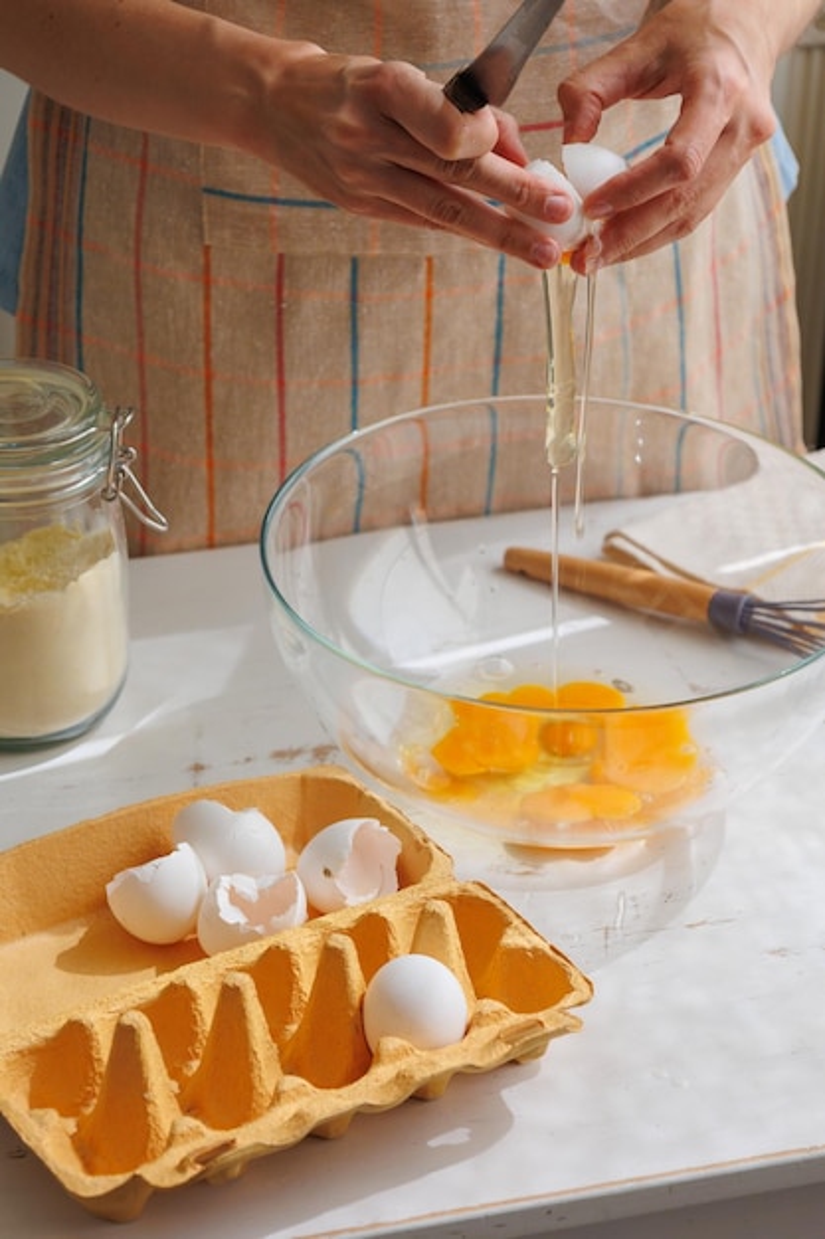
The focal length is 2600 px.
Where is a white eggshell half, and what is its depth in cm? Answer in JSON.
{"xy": [230, 840], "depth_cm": 105.9}
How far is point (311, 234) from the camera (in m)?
1.312
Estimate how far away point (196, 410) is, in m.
1.362
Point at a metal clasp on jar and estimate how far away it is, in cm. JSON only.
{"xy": [127, 476], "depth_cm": 118.3}
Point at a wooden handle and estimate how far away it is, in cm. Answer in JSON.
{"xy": [616, 582], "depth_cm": 126.5}
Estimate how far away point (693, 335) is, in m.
1.427
